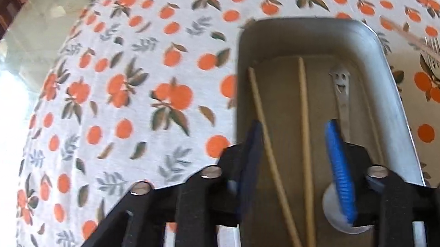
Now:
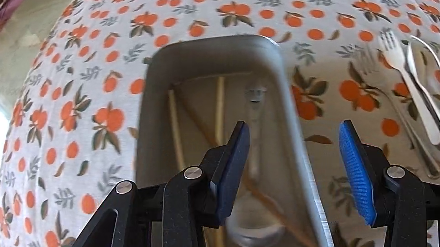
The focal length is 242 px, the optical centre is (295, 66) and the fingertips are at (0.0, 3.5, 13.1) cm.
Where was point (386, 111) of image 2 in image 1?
out of view
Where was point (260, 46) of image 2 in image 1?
[352, 30]
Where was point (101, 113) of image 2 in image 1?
[161, 88]
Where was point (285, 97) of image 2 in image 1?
[377, 83]
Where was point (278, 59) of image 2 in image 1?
[372, 45]
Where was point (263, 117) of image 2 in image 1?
[350, 102]
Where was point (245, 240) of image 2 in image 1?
[340, 225]
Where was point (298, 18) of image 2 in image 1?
[370, 6]
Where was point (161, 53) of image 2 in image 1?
[249, 28]
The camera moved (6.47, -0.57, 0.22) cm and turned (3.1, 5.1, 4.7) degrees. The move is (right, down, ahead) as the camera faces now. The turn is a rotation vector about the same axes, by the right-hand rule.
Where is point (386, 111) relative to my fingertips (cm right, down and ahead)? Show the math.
Match in image 1: out of view, so can't triangulate
Depth ~ 24.0 cm
Right of the camera ~ 9.7 cm
Down from the camera ~ 4.7 cm
From the fingertips = (right, down, depth) - fingertips = (9.7, 4.7, 24.0) - (0.0, 3.5, 13.1) = (9.7, 1.2, 10.9) cm
Is that point where the fingertips would close? no
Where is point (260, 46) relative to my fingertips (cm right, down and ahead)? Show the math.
Match in image 1: (352, 30)
Lens distortion: small
With the camera's turn undone = (352, 30) rotated by (-3.1, -5.1, -4.7) degrees = (327, 40)
Parallax in x = 327 - 260 = 67 px
Pixels from centre = 327 - 295 = 32 px
Depth = (focal length * move right - pixels from centre * move ahead) / parallax = (242 * 6.47 - 32 * 0.22) / 67 = (1565.74 - 7.04) / 67 = 1558.7 / 67 = 23.3 cm
Right of the camera = (x - centre x) * depth / focal length = (260 - 295) * 23.3 / 242 = -3.4 cm
Down from the camera = (y - centre y) * depth / focal length = (46 - 66) * 23.3 / 242 = -1.9 cm
From the fingertips = (right, down, depth) - fingertips = (-3.4, -1.9, 23.3) - (0.0, 3.5, 13.1) = (-3.4, -5.4, 10.2) cm
Is that point where the fingertips would close? no
